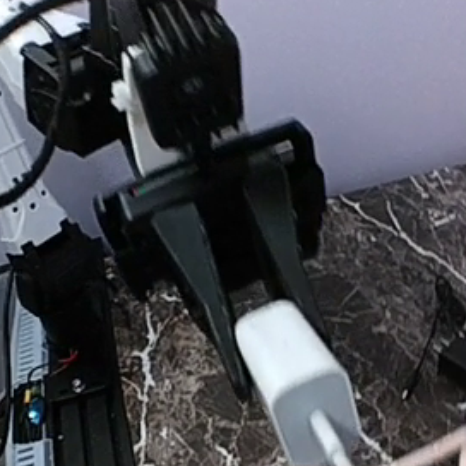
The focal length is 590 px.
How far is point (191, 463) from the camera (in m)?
0.51
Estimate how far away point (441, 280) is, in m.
0.67
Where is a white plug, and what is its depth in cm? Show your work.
Position in the image: (298, 376)
Edges: (263, 400), (339, 365)
Apparent size = √((339 − 263)² + (400 − 365)²) = 84 px
Real size ≈ 2.6 cm
Depth = focal length × real size / apparent size = 590 × 2.6 / 84 = 18.3 cm
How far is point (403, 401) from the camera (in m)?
0.54
